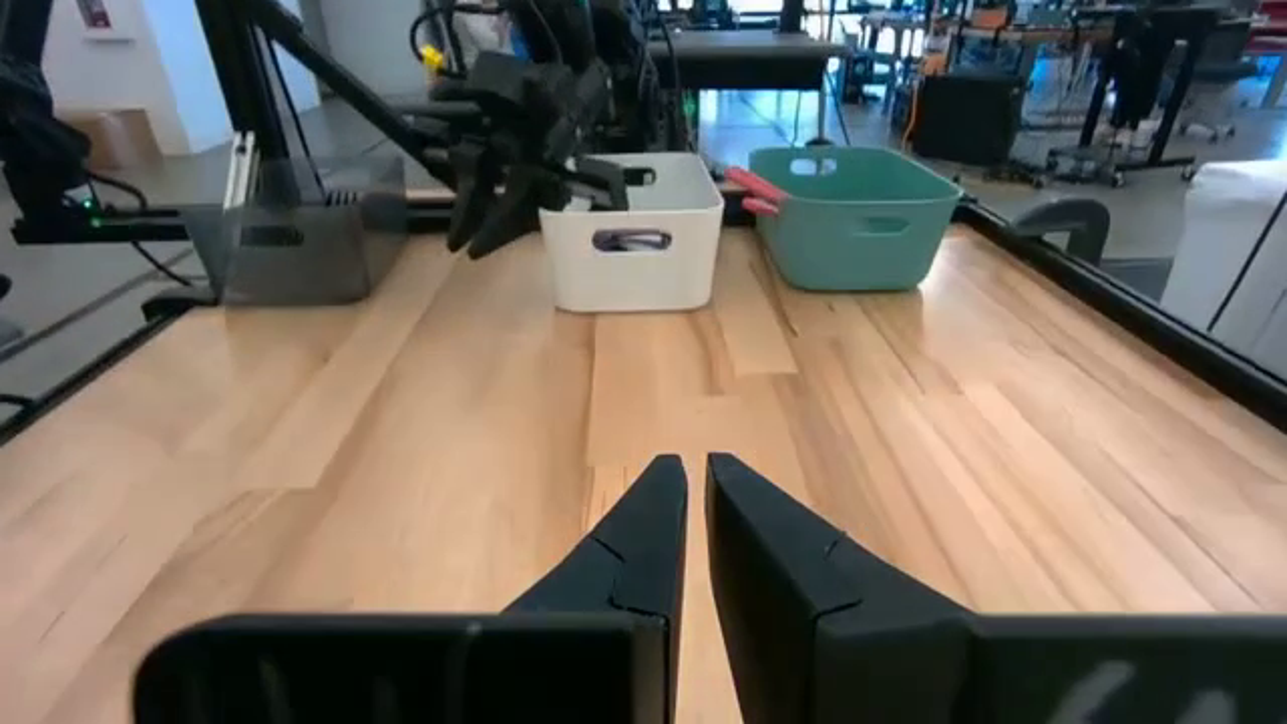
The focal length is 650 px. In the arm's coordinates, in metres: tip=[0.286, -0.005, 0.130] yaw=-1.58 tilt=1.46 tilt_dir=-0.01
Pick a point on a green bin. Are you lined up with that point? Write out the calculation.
Green bin: pixel (855, 230)
Where the gripper would land if lowered straight down: below the image
Offset right in the image ≈ 0.155 m
Offset up in the image ≈ 0.401 m
Image right, in the arm's axes = (cos(yaw), sin(yaw)) = (cos(-1.58), sin(-1.58)) = (-0.009, -1.000)
Image up, in the arm's axes = (-sin(yaw), cos(yaw)) = (1.000, -0.009)
Move = offset right · image right + offset up · image up = 0.155 · (-0.009, -1.000) + 0.401 · (1.000, -0.009) = (0.400, -0.159) m
Goal = tip + move = (0.286, -0.005) + (0.400, -0.159) = (0.686, -0.164) m
Length of the move = √(0.400² + (-0.159)²) = 0.430 m
Lined up (within 0.02 m)? 0.430 ≥ 0.02, so no
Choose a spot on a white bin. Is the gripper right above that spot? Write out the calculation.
White bin: pixel (632, 258)
Where the gripper would land if lowered straight down: below the image
Offset right in the image ≈ -0.015 m
Offset up in the image ≈ 0.369 m
Image right, in the arm's axes = (cos(yaw), sin(yaw)) = (cos(-1.58), sin(-1.58)) = (-0.009, -1.000)
Image up, in the arm's axes = (-sin(yaw), cos(yaw)) = (1.000, -0.009)
Move = offset right · image right + offset up · image up = -0.015 · (-0.009, -1.000) + 0.369 · (1.000, -0.009) = (0.369, 0.012) m
Goal = tip + move = (0.286, -0.005) + (0.369, 0.012) = (0.655, 0.007) m
Length of the move = √(0.369² + 0.012²) = 0.369 m
Lined up (within 0.02 m)? 0.369 ≥ 0.02, so no
